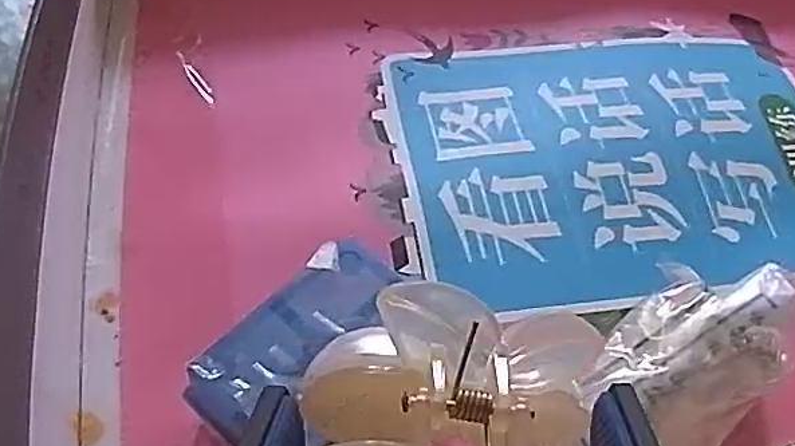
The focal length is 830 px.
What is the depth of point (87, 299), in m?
0.168
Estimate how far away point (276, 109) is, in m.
0.207
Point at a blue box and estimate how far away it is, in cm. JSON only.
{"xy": [282, 338], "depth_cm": 14.1}
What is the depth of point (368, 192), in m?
0.193
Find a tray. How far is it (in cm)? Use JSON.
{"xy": [40, 217], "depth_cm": 15.5}
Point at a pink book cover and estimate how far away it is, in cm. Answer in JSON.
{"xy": [569, 56], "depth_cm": 22.8}
